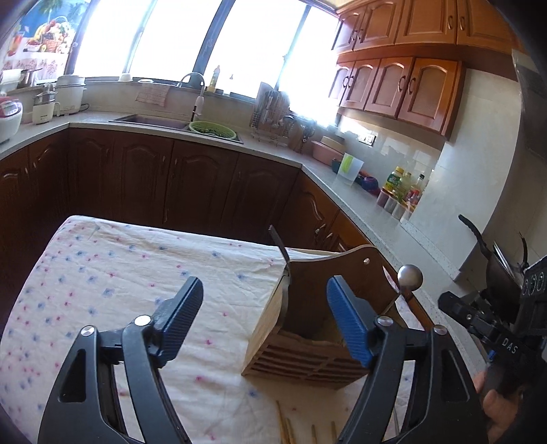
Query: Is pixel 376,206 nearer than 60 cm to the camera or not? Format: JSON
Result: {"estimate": false}
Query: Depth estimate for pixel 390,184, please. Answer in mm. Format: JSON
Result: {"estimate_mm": 1078}
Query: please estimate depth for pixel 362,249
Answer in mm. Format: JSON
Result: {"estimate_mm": 184}
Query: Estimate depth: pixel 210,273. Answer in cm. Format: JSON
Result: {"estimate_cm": 33.5}
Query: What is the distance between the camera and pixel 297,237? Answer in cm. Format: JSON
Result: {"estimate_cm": 109.2}
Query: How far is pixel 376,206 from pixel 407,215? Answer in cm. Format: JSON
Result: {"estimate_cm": 16.6}
